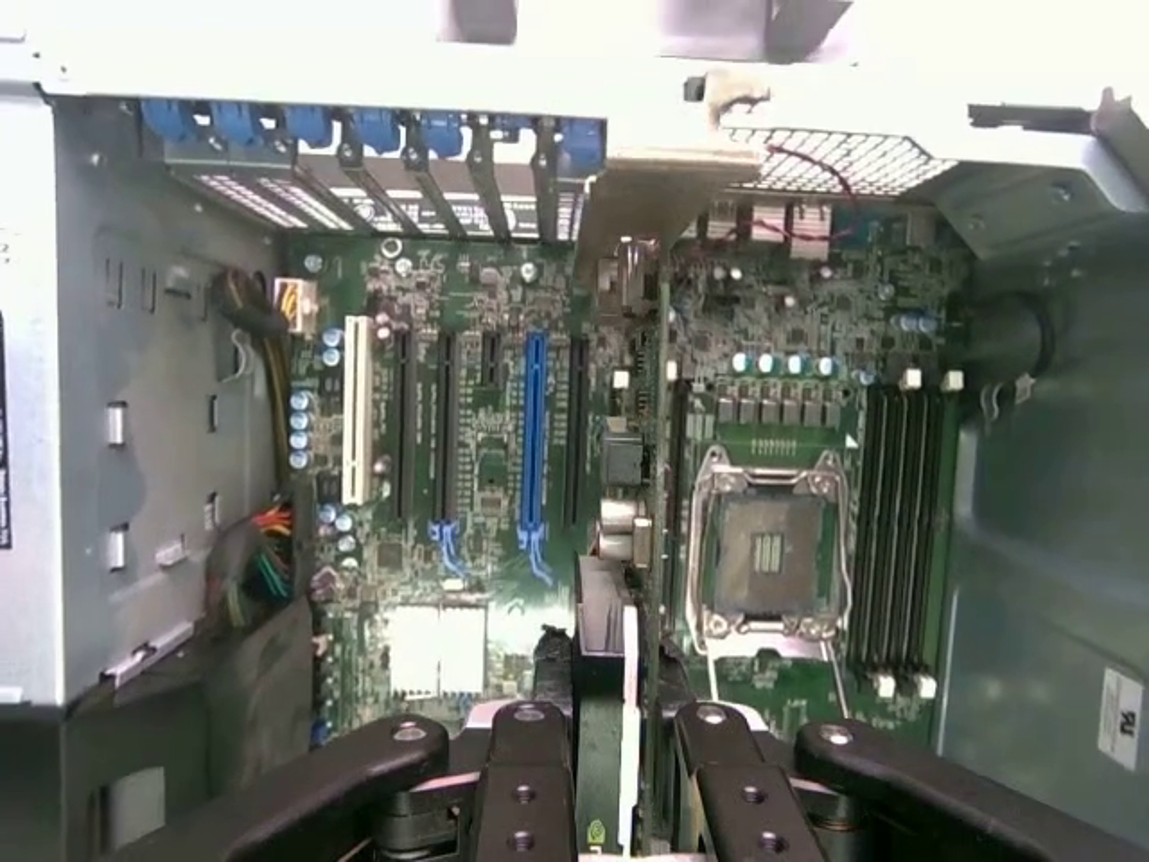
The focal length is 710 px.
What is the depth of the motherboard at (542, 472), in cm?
34.3
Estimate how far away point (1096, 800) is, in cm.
24.8
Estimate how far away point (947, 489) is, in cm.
34.5
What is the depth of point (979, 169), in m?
0.246
